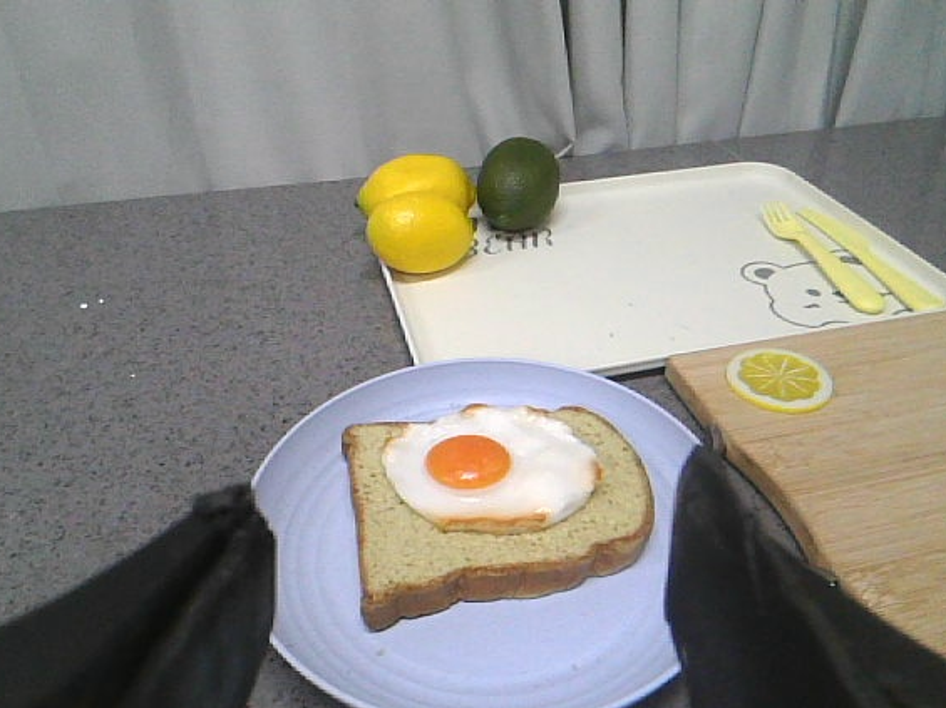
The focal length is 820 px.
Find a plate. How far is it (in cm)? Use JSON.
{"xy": [508, 668], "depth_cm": 33.6}
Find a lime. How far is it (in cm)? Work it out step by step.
Position in the image: (518, 176)
Opposite edges: (517, 138), (517, 230)
Size in pixels = 230 - 138 = 92 px
Real size ~ 7.2 cm
Distance = focal length * real size / size in pixels = 820 * 7.2 / 92 = 64.2 cm
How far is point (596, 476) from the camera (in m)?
0.386
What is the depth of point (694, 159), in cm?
79.9
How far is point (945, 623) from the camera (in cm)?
33.7
